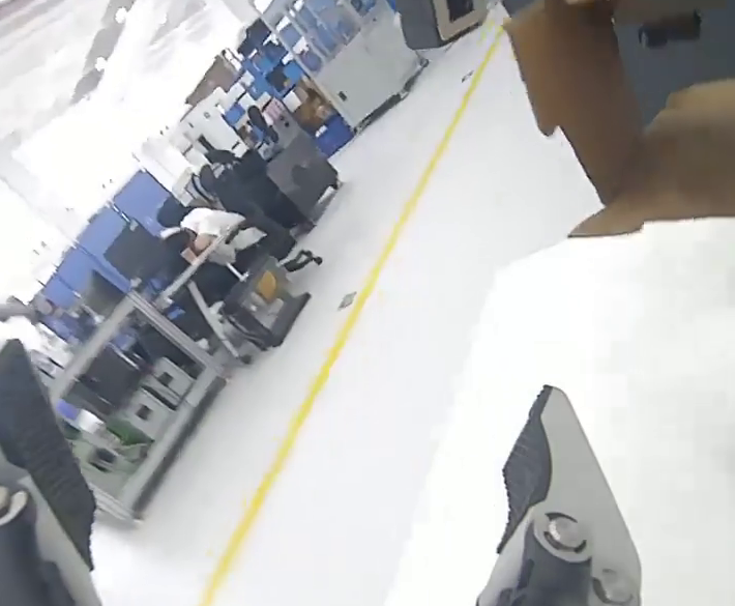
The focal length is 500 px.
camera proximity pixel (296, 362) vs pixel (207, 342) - Pixel (296, 362).
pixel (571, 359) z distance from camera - 1.9 feet.
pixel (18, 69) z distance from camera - 29.3 feet.
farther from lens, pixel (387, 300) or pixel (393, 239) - Pixel (393, 239).
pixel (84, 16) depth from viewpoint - 31.0 feet.
